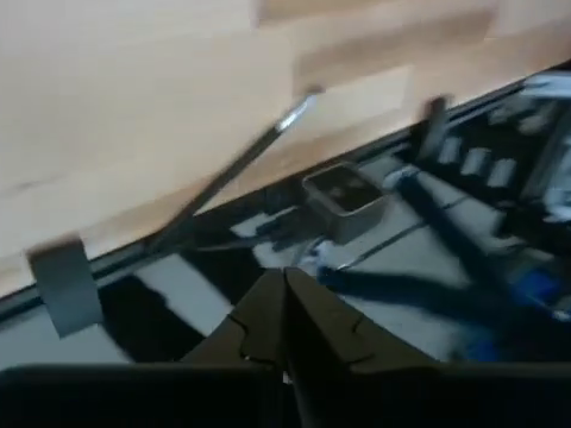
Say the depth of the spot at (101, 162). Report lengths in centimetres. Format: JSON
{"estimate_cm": 17.4}
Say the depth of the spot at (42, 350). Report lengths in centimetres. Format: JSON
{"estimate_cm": 20.4}
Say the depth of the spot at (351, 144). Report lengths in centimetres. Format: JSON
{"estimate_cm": 29.0}
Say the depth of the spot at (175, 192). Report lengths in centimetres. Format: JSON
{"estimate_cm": 21.0}
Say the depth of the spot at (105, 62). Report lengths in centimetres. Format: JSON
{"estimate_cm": 15.3}
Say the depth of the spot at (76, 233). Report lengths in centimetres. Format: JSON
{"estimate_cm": 18.4}
